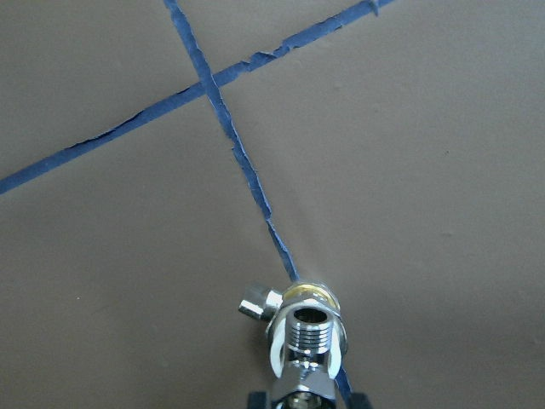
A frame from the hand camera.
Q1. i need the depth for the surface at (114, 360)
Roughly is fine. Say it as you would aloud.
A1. Twenty-nine centimetres

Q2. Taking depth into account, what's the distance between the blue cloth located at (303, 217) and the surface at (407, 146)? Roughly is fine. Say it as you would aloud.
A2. No blue cloth in view

